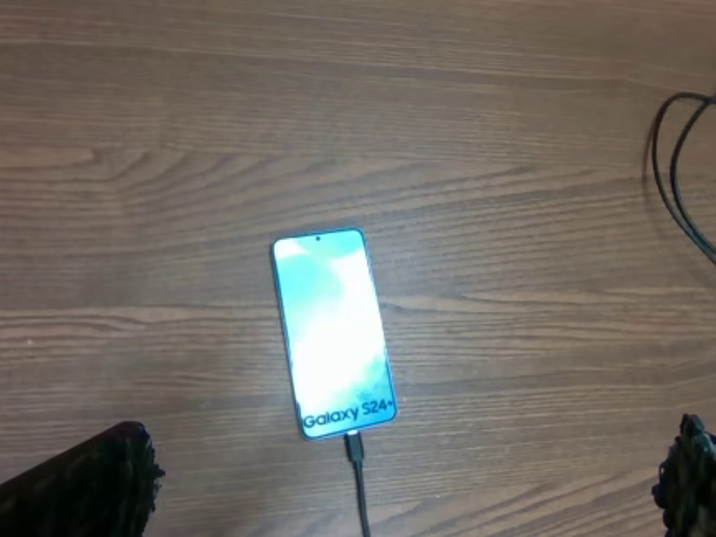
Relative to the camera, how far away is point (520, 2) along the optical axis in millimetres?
531

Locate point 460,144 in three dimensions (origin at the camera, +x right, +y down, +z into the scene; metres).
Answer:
(0.095, -0.114, 0.487)

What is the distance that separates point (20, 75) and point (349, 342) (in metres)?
0.325

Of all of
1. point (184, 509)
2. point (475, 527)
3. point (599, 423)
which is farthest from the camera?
point (599, 423)

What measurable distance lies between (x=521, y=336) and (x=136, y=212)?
0.330 m

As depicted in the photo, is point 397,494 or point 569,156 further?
point 569,156

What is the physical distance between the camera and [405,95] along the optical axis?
48.8cm

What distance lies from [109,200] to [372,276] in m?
0.209

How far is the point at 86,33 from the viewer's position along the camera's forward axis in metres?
0.453

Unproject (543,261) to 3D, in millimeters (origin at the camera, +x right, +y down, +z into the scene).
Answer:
(170, -6, 477)

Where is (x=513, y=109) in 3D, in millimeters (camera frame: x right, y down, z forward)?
(151, -154, 504)

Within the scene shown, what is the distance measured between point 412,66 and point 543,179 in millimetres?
162

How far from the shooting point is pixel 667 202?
1.683 ft

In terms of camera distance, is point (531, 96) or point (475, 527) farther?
point (531, 96)

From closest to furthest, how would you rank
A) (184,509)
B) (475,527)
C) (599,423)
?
1. (184,509)
2. (475,527)
3. (599,423)

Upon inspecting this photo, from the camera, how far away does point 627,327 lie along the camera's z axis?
0.479 metres

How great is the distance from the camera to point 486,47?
1.685ft

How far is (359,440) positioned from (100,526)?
34.6 centimetres

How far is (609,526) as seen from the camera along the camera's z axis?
44.0 centimetres

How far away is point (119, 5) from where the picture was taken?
462 mm

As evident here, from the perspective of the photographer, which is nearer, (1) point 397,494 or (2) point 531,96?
(1) point 397,494

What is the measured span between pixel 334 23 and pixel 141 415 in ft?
1.196

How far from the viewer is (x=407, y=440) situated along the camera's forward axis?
0.428 meters
